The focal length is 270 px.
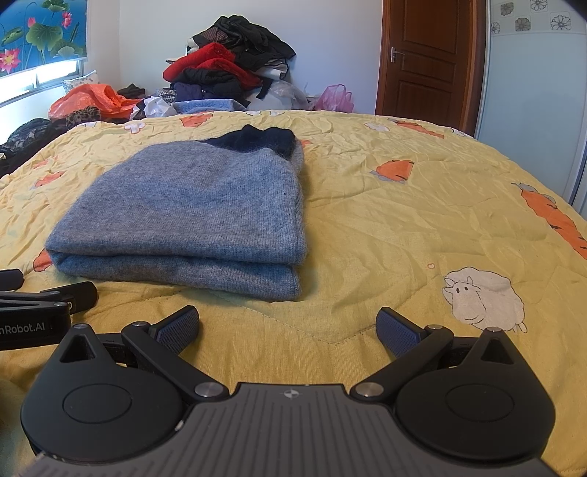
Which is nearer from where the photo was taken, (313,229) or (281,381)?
(281,381)

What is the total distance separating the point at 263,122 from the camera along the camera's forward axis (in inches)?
22.51

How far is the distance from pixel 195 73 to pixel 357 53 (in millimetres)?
1367

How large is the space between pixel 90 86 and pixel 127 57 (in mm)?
2003

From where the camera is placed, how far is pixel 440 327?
8.5 centimetres

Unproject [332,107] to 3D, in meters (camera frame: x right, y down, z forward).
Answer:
(0.326, -1.062, 1.913)

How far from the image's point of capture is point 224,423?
0.04 metres

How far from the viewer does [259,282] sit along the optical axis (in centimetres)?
15.4

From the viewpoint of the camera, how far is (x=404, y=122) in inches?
27.23

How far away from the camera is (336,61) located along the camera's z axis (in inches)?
76.39

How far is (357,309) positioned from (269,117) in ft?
1.83

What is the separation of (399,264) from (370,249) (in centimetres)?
2.5

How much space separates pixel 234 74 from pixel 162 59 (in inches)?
47.79

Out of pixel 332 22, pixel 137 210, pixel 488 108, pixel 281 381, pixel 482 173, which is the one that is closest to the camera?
pixel 281 381

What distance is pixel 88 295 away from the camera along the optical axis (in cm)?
14.0

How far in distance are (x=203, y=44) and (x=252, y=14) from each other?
668 mm

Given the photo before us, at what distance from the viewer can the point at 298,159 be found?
266mm

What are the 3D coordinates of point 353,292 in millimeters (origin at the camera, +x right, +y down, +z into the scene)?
(39, 29, 162)

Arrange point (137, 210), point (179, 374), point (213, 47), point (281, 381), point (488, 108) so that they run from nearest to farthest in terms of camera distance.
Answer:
point (179, 374) < point (281, 381) < point (137, 210) < point (488, 108) < point (213, 47)

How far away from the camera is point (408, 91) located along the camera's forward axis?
195.4 cm

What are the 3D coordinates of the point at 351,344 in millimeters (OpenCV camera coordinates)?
(31, 52, 132)

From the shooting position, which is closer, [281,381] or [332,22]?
[281,381]

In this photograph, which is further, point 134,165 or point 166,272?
point 134,165
